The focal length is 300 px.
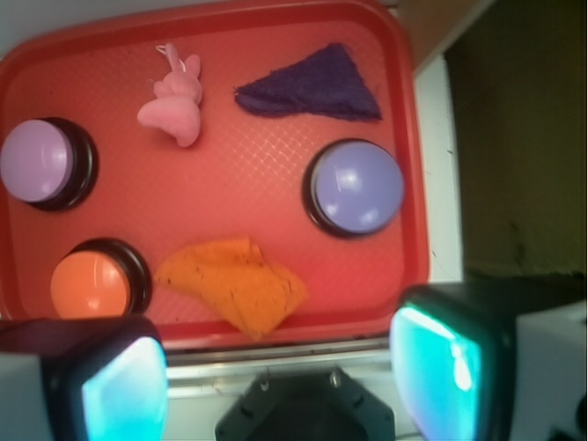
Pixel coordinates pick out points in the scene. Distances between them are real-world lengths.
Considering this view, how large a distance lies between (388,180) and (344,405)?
7.60 inches

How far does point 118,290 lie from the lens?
247 mm

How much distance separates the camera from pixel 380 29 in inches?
10.34

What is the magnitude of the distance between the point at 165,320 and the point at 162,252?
65 millimetres

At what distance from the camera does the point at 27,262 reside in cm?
27.6

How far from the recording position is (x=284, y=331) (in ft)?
0.875

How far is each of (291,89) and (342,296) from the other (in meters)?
0.189

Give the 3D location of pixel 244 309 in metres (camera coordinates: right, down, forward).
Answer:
(-0.027, 0.067, 0.240)

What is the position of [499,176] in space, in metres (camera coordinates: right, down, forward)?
(0.204, -0.044, 0.269)

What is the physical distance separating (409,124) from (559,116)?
0.111m

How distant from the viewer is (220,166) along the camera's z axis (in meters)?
0.273

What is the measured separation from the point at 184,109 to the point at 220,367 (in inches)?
8.65

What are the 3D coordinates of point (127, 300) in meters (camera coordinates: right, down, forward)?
(-0.127, 0.064, 0.249)

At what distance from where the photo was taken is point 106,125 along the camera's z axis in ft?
0.891

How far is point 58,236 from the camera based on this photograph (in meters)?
0.275

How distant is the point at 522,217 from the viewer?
0.261 m

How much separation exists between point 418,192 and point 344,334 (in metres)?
0.143

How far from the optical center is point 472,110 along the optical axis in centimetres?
27.2
